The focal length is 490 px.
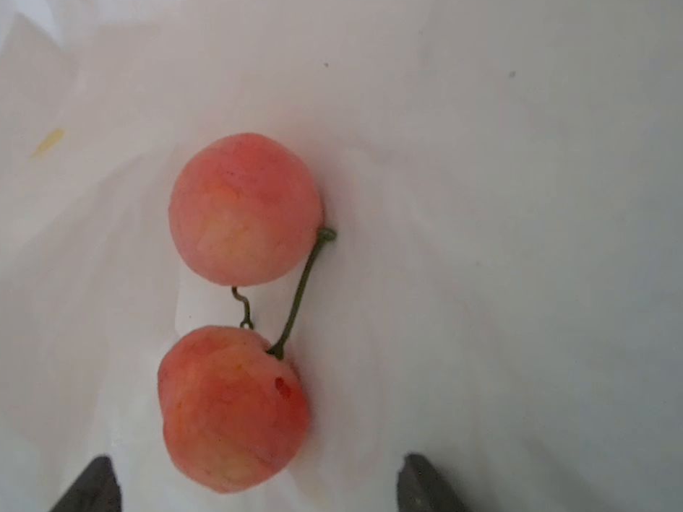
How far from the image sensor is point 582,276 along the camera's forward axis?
79 mm

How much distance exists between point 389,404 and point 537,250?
1.81 inches

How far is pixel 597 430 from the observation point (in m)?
0.078

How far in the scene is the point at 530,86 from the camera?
0.279 feet

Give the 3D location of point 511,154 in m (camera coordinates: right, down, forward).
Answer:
(0.028, -0.017, 0.088)

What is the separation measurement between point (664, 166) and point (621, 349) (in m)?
0.024

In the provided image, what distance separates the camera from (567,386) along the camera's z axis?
81 millimetres

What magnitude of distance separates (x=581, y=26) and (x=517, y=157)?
2.0cm

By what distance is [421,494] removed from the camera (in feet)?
0.292

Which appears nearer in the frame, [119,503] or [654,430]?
[654,430]

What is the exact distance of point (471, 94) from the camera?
0.094 m

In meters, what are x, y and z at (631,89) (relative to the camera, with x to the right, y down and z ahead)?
(0.040, -0.022, 0.074)

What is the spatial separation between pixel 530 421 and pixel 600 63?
52mm

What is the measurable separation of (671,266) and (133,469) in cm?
16.6

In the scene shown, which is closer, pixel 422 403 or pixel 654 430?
pixel 654 430

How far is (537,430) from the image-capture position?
3.34 inches

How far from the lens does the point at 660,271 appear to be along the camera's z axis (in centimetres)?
7.2

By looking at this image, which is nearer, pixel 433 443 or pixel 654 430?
pixel 654 430

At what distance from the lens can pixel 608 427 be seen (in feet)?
0.252

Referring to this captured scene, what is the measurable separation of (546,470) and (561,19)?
0.065m

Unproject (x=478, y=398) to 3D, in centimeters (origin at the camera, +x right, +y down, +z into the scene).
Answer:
(2.3, 2.3, 9.3)
